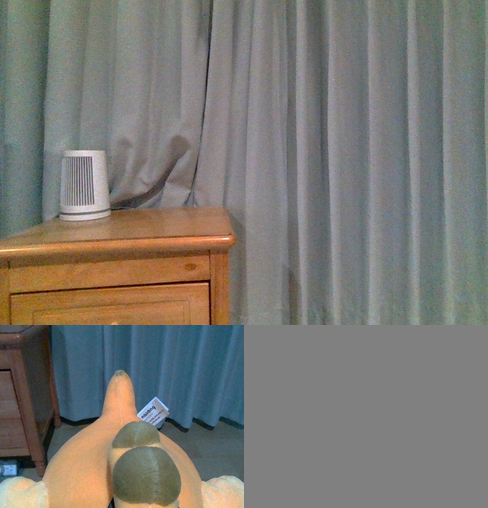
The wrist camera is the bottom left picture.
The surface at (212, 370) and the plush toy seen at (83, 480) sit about 1080 millimeters from each other.
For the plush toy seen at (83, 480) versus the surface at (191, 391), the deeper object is the surface at (191, 391).
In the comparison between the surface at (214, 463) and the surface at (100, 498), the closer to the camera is the surface at (100, 498).
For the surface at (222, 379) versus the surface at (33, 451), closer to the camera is the surface at (33, 451).
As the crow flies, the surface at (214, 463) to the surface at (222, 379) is 380 millimeters.
